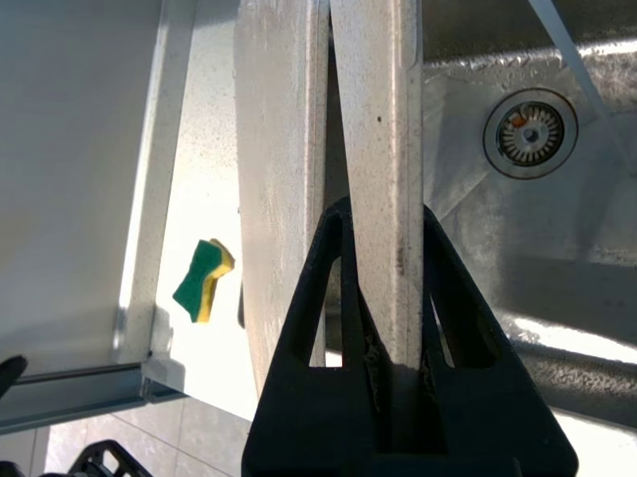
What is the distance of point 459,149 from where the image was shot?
2.345 ft

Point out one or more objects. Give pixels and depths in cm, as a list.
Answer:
- round drain [529,134]: 65.7 cm

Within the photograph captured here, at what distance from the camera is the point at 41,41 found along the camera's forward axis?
597 millimetres

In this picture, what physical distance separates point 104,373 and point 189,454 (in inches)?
55.70

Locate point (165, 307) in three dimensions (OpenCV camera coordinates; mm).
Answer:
(-210, 95, 710)

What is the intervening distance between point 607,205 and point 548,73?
188 millimetres

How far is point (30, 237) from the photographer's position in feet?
1.991

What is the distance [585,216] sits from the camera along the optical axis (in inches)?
23.88

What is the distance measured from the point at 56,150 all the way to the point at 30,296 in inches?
7.03

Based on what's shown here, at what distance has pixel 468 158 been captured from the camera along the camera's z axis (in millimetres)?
705

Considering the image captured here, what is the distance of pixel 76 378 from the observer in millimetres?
689

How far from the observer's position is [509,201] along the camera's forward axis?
2.185 ft

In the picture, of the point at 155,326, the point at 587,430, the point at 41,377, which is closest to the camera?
the point at 587,430

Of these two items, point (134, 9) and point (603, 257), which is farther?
point (134, 9)

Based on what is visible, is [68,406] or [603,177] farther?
[68,406]

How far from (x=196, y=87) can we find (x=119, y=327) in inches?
13.86

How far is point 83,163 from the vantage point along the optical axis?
651 millimetres

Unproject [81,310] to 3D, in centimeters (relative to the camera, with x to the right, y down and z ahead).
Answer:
(-30.6, 9.3, 66.5)
